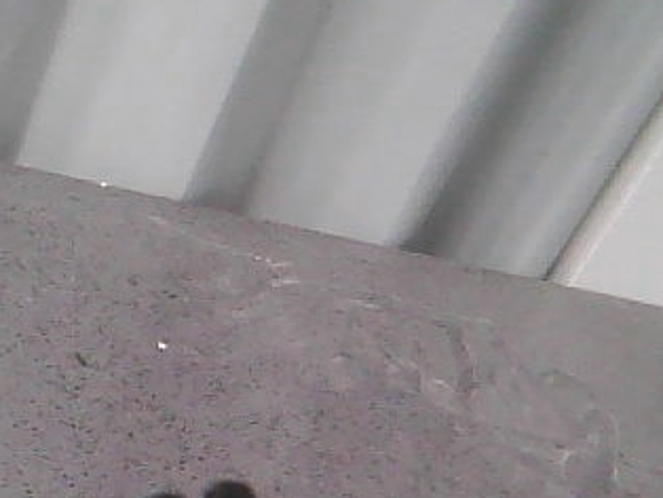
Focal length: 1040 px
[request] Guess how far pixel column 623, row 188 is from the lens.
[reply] 31.6 inches
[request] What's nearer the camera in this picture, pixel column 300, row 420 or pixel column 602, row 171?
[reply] Pixel column 300, row 420
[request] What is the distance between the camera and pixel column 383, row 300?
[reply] 28.3 inches
